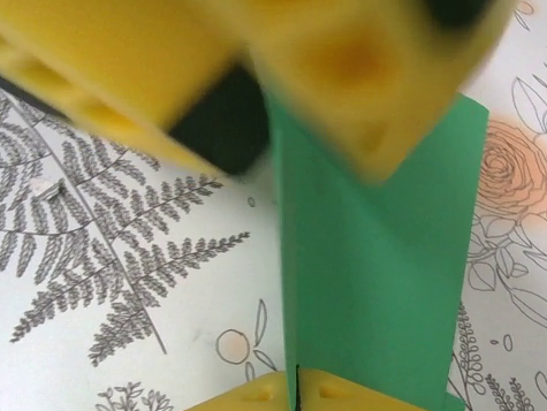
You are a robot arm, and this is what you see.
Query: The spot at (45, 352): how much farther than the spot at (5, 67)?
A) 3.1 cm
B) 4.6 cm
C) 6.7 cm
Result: A)
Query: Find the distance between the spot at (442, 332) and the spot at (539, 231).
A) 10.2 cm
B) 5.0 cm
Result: B)
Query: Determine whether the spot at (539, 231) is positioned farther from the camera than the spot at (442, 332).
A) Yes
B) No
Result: A)
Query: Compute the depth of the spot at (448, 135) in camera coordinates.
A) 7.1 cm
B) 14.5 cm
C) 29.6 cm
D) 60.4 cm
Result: B)
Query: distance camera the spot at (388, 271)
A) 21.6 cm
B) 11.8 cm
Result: B)
